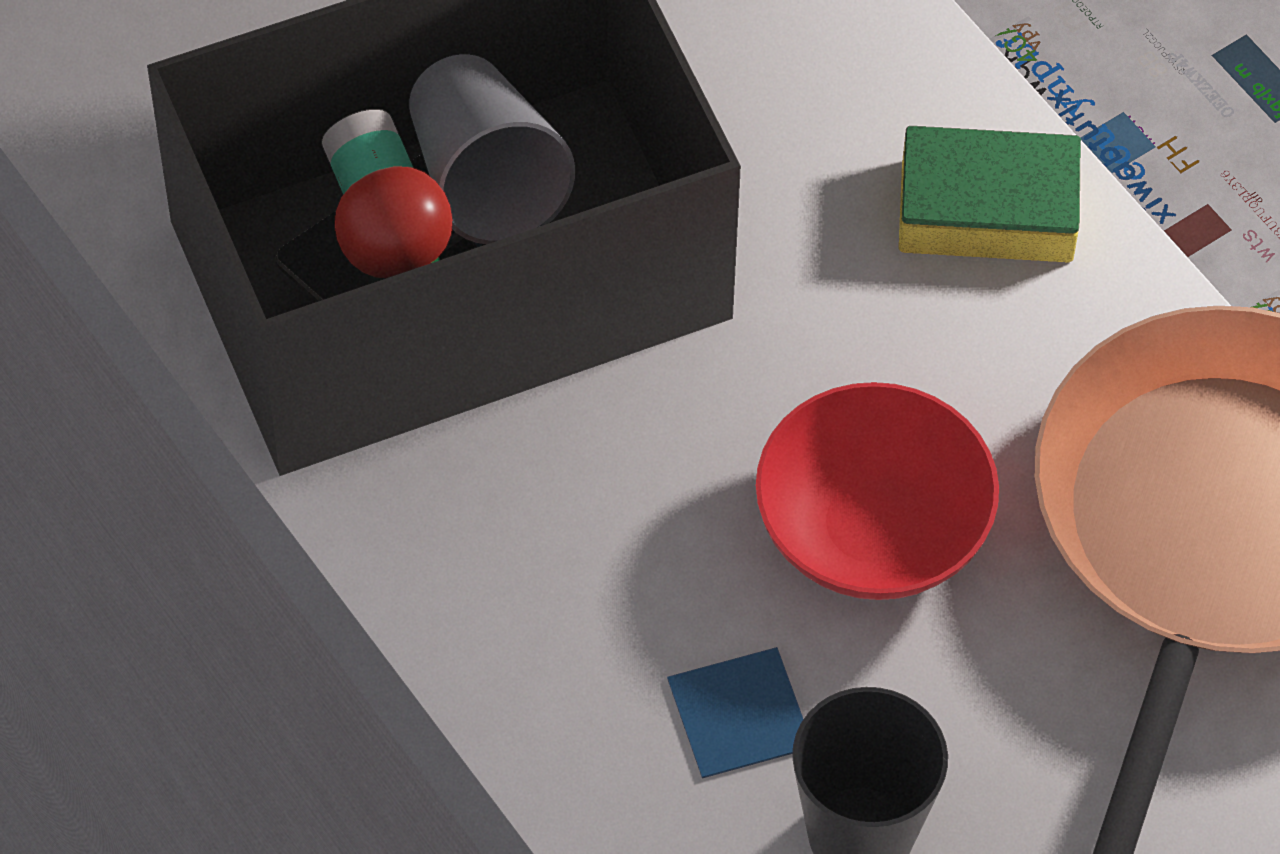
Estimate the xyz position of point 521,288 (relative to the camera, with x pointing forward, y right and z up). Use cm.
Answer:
(257.4, -7.0, 8.2)

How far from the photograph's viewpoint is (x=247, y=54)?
8.574 ft

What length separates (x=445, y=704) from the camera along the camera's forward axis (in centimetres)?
256.5

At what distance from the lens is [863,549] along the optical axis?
261.6cm

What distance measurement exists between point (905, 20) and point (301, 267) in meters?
0.449

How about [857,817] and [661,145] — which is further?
[661,145]

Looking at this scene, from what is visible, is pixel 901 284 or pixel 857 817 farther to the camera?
pixel 901 284

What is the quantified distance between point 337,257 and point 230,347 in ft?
0.287

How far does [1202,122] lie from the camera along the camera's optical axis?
385.5 cm

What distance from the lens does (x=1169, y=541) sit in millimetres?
2621

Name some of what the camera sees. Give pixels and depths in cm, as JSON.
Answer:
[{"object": "cup", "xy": [489, 150], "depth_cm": 267.9}, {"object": "sponge", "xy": [990, 193], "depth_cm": 270.5}]

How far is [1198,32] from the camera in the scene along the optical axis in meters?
3.905

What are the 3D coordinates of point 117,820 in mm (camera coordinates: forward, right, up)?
(2861, -344, -259)

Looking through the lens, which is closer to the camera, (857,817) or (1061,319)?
(857,817)

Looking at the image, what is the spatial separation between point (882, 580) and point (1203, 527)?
0.199 m

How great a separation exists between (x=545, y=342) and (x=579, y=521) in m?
0.111

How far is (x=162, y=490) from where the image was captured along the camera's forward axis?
2.212 m

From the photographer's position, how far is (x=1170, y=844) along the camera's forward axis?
2523 mm
